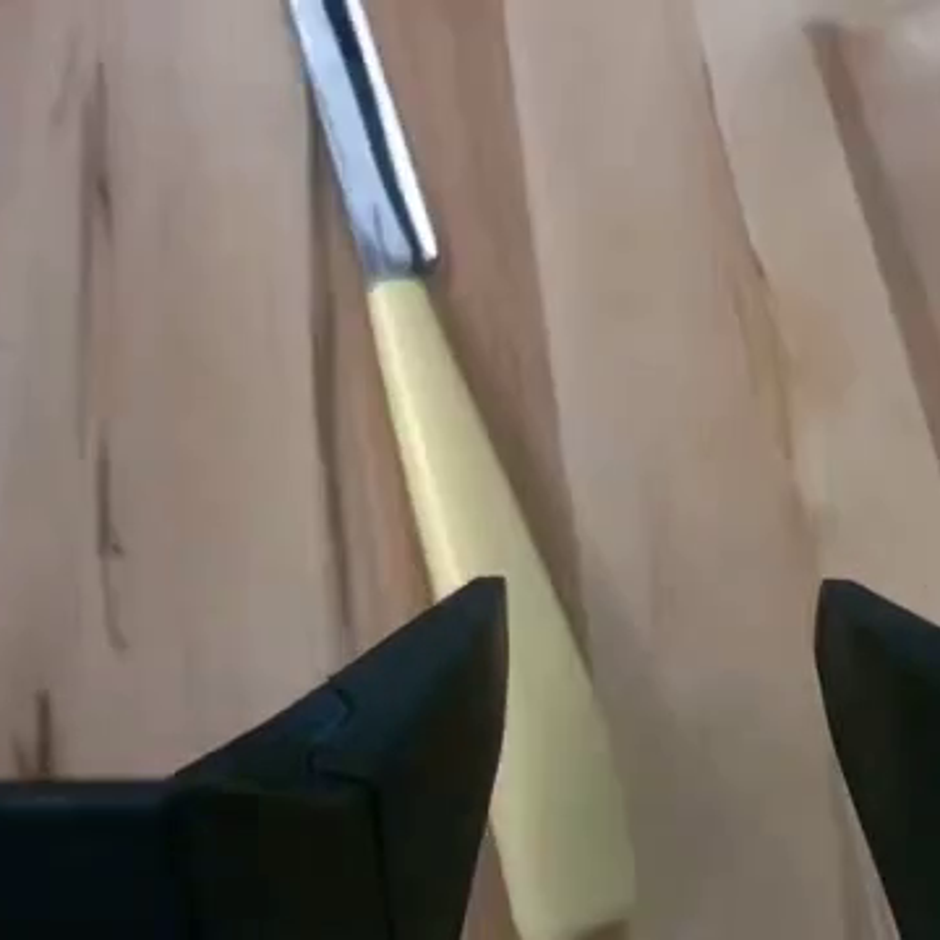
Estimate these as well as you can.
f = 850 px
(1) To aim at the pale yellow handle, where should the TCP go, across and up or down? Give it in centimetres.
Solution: 1.7 centimetres left, then 3.8 centimetres down
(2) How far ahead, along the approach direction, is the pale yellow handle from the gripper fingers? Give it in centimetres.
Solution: 0.8 centimetres
